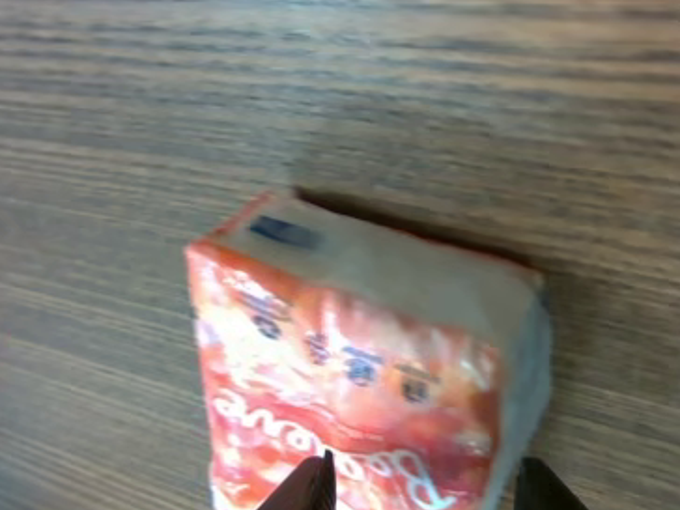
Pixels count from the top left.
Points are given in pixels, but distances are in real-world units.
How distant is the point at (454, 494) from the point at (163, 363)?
Roughly 9.6 cm in a straight line.
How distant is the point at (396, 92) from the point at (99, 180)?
Roughly 7.7 cm in a straight line.
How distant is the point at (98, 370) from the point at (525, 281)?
Roughly 13.4 cm in a straight line.
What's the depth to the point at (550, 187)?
Roughly 9.0 cm from the viewpoint.
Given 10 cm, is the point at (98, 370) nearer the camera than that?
no
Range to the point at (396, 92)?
I'd say 9.6 cm.
